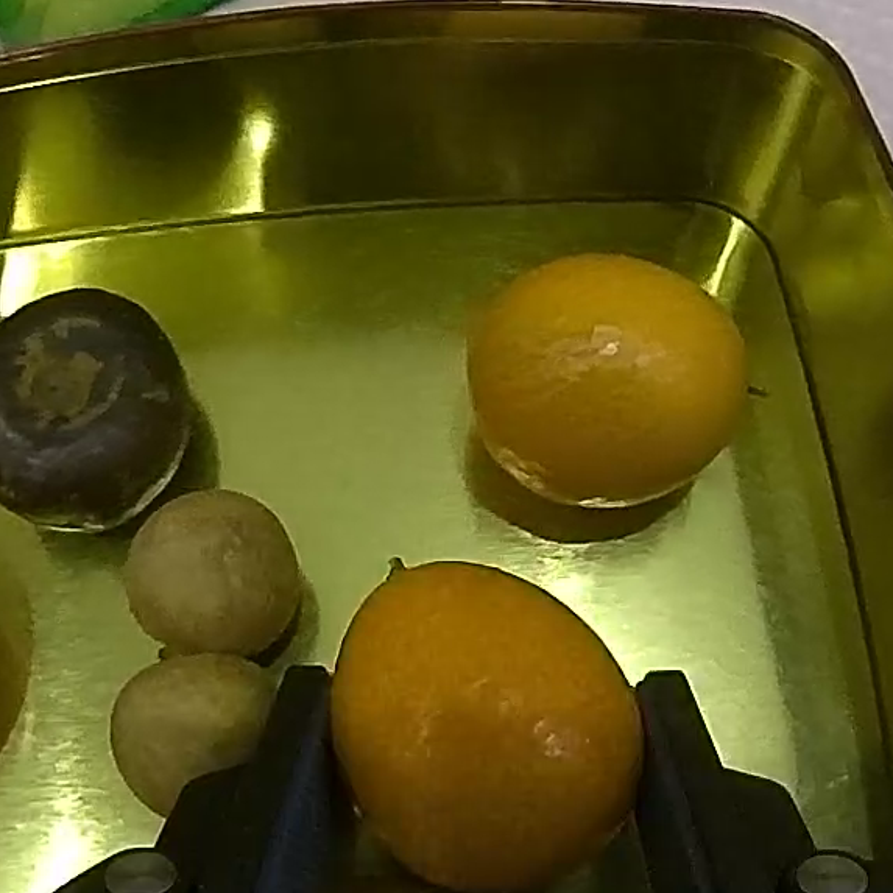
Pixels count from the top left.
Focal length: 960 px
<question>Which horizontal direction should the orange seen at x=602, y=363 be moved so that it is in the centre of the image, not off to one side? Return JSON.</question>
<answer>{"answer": "left"}</answer>
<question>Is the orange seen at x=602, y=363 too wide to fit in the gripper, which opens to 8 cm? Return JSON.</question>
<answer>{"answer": false}</answer>
